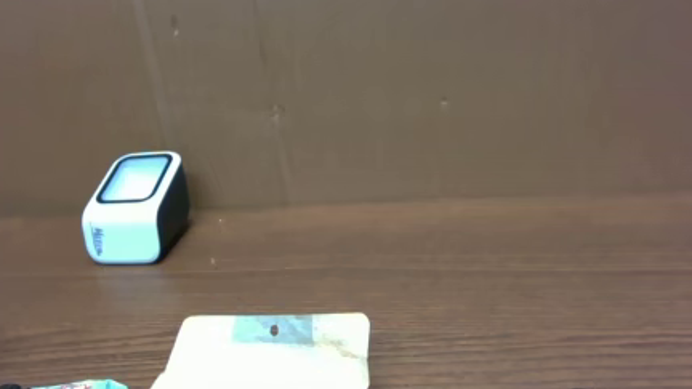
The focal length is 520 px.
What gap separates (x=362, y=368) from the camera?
1.062 feet

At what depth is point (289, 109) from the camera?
620 mm

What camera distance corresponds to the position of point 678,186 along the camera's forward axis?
0.60 meters

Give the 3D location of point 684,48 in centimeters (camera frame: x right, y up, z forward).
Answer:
(33.4, 14.3, 54.7)

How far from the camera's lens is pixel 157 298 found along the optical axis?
481 mm

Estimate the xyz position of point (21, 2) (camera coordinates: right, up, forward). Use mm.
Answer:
(-393, 233, 608)

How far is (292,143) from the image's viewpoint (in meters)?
0.64

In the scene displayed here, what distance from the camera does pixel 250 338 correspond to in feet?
1.21

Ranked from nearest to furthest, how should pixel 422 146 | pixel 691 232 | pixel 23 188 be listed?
pixel 691 232
pixel 422 146
pixel 23 188

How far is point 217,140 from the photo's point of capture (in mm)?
646

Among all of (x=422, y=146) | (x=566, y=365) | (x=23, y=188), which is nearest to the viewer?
(x=566, y=365)

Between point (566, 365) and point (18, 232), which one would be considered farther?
point (18, 232)

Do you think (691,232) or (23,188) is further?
(23,188)

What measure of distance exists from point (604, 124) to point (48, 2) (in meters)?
0.65

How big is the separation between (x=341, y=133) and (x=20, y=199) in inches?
19.29

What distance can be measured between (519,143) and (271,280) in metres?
0.32

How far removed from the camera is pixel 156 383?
339 millimetres

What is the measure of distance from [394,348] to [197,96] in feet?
1.31

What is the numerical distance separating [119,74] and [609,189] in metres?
0.59

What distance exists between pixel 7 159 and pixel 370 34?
1.758ft

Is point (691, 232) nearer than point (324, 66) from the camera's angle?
Yes

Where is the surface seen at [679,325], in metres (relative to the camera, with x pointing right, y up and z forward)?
(0.241, -0.096, 0.388)

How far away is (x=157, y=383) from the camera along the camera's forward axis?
13.35 inches
